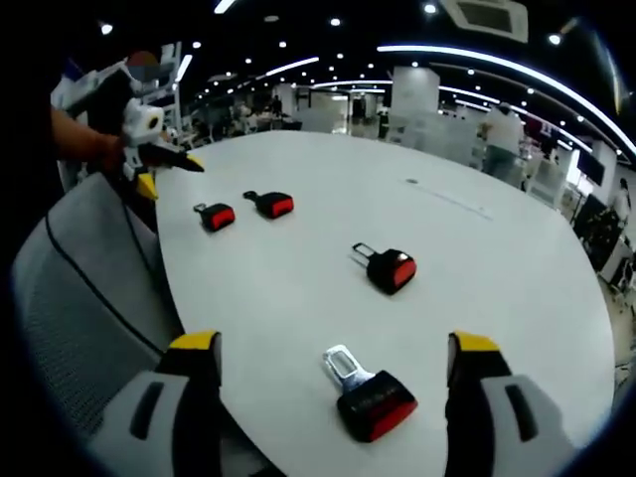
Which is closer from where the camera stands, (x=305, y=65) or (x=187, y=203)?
(x=187, y=203)

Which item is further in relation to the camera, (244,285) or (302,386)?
(244,285)

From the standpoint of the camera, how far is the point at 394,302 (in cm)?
22.4

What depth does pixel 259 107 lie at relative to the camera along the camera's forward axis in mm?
4872

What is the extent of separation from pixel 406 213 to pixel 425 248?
11.7 centimetres

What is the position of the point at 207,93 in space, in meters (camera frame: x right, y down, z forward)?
(-3.337, -4.214, 4.098)

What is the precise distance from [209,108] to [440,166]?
6074mm

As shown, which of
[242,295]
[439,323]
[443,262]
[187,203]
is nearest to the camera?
[439,323]

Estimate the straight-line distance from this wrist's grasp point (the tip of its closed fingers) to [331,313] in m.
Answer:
0.089

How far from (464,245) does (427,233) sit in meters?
0.075

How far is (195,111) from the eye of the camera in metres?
4.072

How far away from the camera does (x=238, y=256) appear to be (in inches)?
11.20

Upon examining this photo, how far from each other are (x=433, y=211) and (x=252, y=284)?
15.55 inches

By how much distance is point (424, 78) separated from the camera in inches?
144.28

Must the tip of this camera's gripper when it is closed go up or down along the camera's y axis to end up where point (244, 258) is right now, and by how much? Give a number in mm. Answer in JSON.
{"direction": "up", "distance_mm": 38}

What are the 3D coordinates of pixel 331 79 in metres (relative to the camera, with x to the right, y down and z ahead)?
(0.199, -4.981, 4.995)

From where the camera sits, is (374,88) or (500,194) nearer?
(500,194)

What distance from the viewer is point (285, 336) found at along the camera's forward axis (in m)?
0.189

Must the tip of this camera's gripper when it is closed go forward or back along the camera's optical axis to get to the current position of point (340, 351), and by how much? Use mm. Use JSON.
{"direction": "forward", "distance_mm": 51}

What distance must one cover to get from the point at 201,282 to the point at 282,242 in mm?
135

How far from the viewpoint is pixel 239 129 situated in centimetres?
463.6

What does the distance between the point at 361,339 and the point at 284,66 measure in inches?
281.75

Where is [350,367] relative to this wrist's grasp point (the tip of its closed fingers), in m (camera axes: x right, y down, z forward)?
(0.019, 0.050, 0.037)

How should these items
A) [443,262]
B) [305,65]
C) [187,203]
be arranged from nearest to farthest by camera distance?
[443,262] < [187,203] < [305,65]

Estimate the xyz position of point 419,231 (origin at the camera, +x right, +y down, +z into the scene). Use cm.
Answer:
(17.0, -2.0, 34.8)

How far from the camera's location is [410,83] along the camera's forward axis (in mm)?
3948

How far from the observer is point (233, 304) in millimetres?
216
